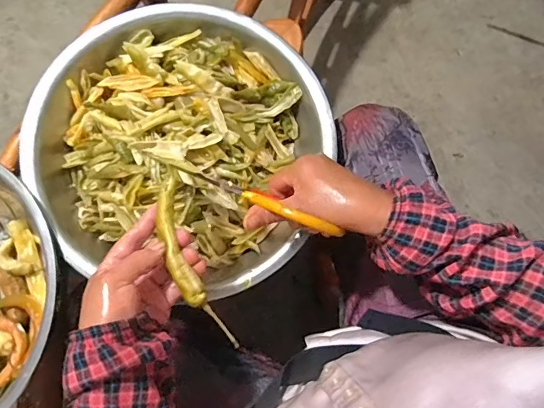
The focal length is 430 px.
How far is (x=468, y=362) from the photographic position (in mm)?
274

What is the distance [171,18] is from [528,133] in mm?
878

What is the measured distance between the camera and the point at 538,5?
1.090 meters

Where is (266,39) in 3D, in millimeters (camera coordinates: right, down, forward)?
(-7, -208, 545)

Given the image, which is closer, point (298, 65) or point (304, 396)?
point (304, 396)

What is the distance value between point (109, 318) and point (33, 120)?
30.4cm

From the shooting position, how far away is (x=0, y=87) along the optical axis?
104.4 cm

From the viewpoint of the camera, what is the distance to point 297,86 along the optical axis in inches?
21.39

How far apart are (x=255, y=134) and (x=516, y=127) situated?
30.50 inches

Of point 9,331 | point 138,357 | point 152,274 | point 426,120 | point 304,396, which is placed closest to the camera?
point 138,357

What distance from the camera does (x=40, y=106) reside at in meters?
0.521

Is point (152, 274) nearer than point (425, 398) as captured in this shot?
No

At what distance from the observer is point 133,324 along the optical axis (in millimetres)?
343

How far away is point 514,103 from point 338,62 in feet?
1.413

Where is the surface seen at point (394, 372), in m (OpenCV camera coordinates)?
(0.088, 0.121, 0.312)

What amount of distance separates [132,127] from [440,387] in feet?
1.357

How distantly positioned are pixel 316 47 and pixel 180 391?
0.841m

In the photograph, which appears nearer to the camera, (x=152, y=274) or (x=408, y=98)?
(x=152, y=274)

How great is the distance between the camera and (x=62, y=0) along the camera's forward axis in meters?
1.113

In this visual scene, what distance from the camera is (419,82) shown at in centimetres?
102.8

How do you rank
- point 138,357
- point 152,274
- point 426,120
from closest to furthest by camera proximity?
point 138,357
point 152,274
point 426,120

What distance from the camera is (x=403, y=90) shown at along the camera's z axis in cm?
102.6

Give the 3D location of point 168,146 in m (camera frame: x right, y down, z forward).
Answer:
(-0.114, -0.063, 0.476)
